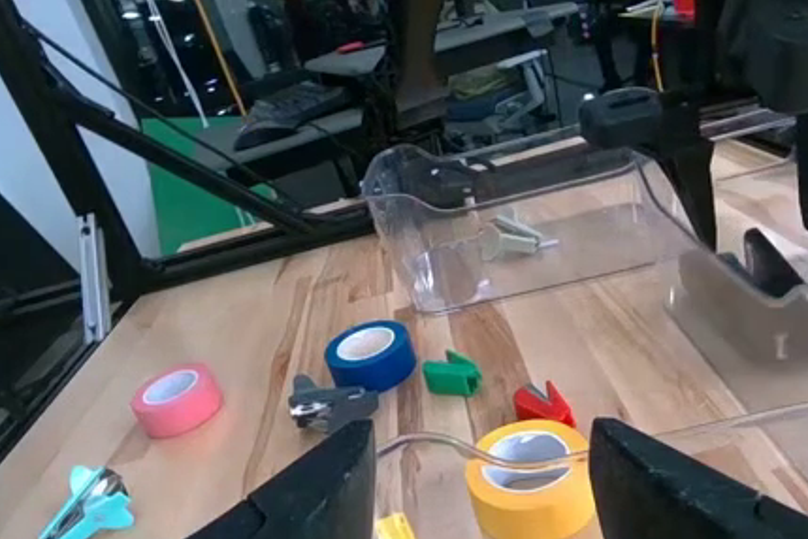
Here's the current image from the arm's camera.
(1) will need to grip the blue roll at <370, 353>, how wide is it
(in millimeters)
Solution: 56 mm
(2) Set the gripper width for the pink tape roll at <177, 400>: how wide is it? (in millimeters)
Solution: 59 mm
